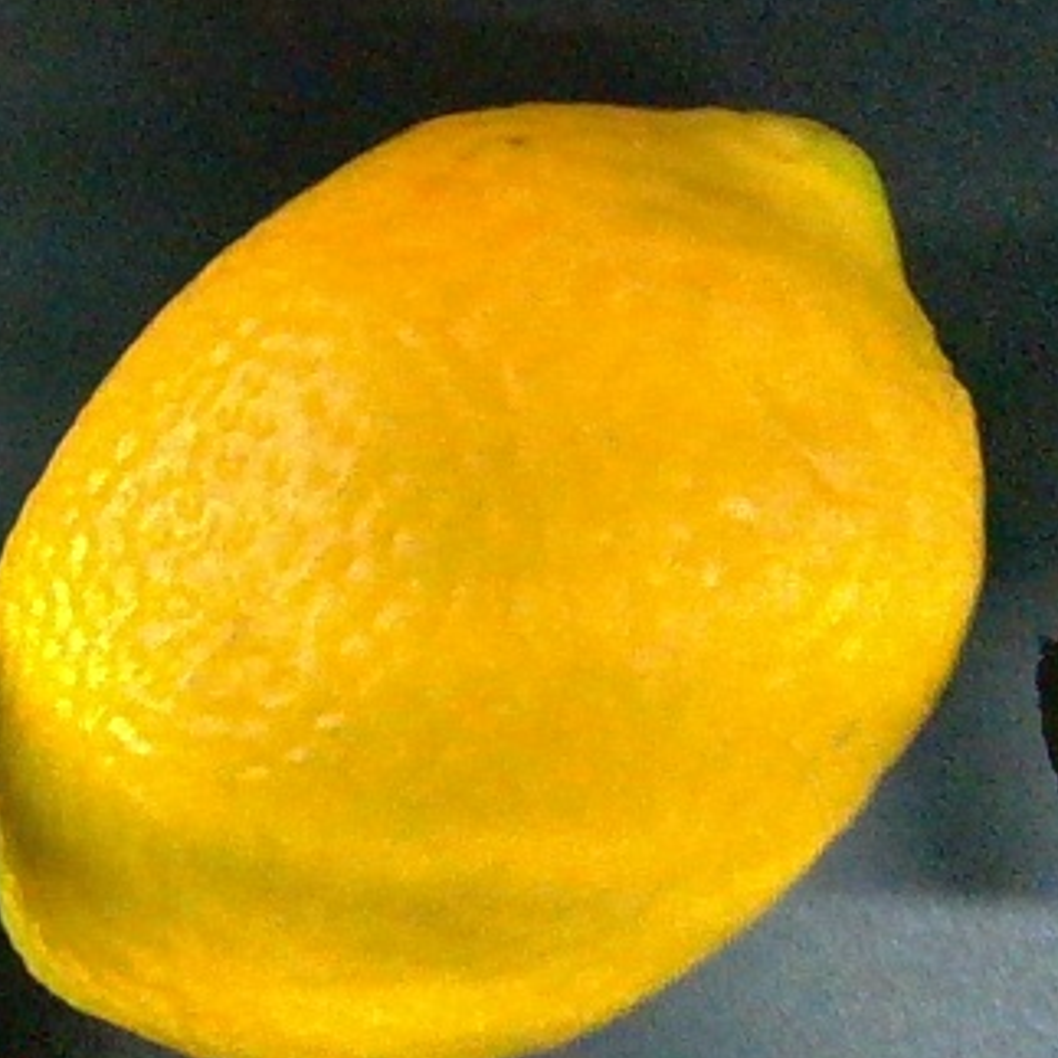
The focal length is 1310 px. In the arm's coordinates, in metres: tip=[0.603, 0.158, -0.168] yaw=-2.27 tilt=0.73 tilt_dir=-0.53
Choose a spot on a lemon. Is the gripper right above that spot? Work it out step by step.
Lemon: pixel (492, 597)
Where the gripper would land: (496, 672)
Offset right in the picture ≈ 0.001 m
Offset up in the picture ≈ 0.005 m
Picture right, in the arm's axes = (cos(yaw), sin(yaw)) = (cos(-2.27), sin(-2.27)) = (-0.644, -0.765)
Picture up, in the arm's axes = (-sin(yaw), cos(yaw)) = (0.765, -0.644)
Move = offset right × picture right + offset up × picture up = 0.001 × (-0.644, -0.765) + 0.005 × (0.765, -0.644) = (0.003, -0.004) m
New position = tip + move = (0.603, 0.158) + (0.003, -0.004) = (0.606, 0.154) m
Distance to move = √(0.003² + (-0.004)²) = 0.005 m
Lined up (within 0.02 m)? 0.005 < 0.02, so yes
